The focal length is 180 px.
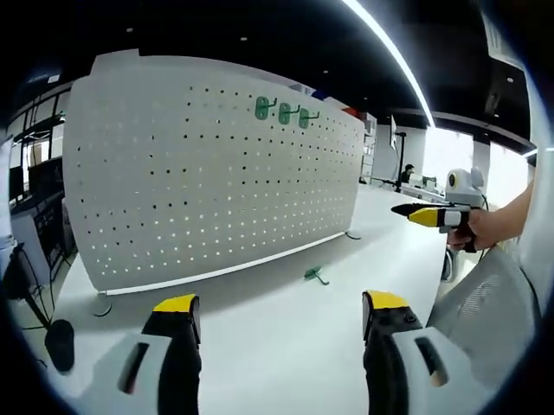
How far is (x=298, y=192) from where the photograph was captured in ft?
1.316

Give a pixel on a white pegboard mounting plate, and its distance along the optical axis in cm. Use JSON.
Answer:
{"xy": [209, 173], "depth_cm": 27.3}

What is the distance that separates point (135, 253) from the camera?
0.227 meters

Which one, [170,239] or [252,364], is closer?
[252,364]

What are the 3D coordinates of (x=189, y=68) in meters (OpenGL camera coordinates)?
(-0.138, 0.218, -0.190)

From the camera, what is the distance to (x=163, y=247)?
25.7cm

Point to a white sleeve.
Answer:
(540, 207)

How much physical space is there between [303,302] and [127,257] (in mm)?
312

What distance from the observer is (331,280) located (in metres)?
0.351

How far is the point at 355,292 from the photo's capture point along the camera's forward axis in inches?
12.29

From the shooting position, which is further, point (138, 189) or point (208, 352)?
point (138, 189)

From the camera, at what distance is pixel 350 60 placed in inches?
86.86

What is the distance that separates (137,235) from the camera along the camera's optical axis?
22.4 cm

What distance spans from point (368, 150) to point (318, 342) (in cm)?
488.8

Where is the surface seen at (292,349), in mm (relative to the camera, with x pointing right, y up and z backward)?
(17, -187, -195)

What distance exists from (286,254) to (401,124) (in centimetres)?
587.5

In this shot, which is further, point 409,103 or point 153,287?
point 409,103

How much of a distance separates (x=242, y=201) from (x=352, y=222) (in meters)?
0.524

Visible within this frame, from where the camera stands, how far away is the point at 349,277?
1.174ft
